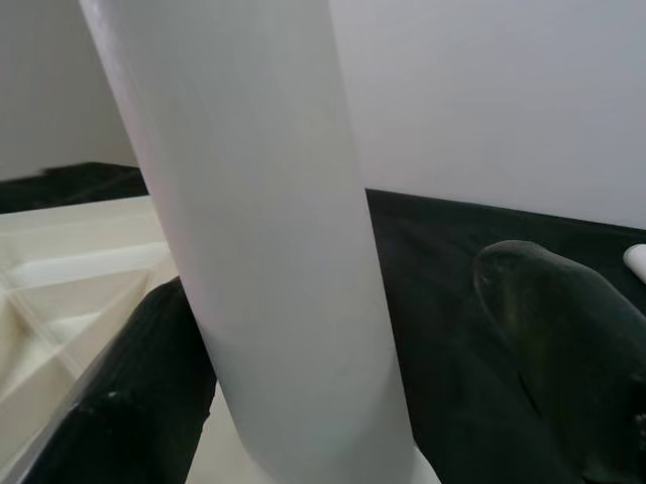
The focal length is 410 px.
point (393,196) vs point (195,328) closest: Point (195,328)
point (127,374) depth (from camera): 61 mm
depth to point (323,259): 67 mm
estimated depth of point (368,298): 75 mm
point (339,147) observed depth: 68 mm
camera-to-point (345,164) distance: 69 mm
